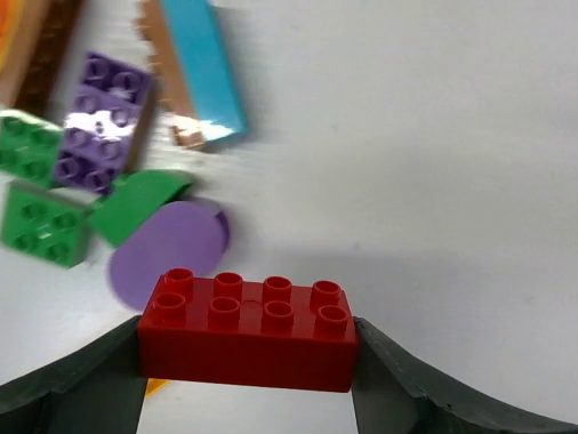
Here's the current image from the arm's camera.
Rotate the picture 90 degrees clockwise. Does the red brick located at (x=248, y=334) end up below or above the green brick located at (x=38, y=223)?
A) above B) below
B) below
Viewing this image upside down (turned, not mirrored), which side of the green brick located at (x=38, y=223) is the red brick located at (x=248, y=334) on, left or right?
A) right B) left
B) left
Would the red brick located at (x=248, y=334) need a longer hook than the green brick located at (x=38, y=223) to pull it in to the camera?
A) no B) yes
A) no
